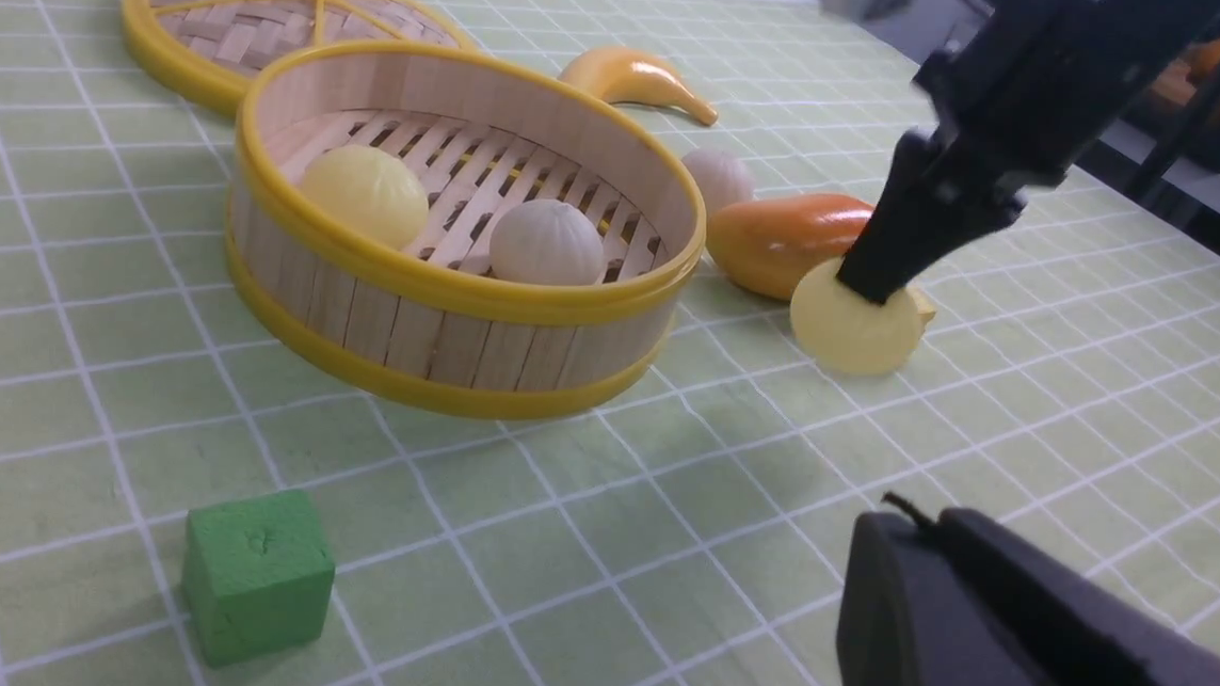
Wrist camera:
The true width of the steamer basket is 19 centimeters.
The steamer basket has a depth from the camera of 37 centimeters.
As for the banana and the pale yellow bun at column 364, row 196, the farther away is the banana.
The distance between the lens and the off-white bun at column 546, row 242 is 41 centimeters.
